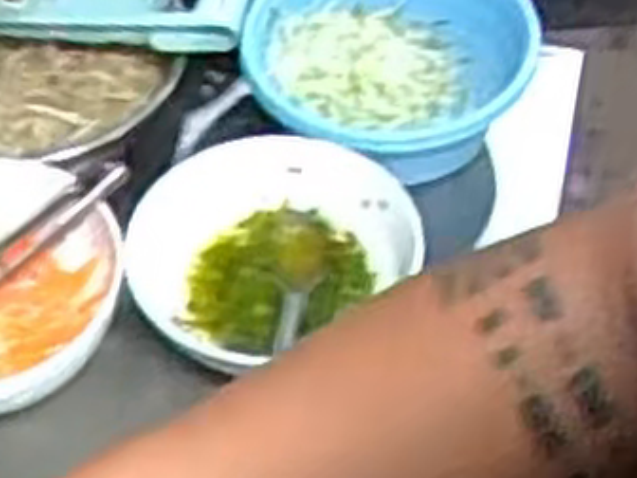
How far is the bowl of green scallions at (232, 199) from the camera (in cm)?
92.1
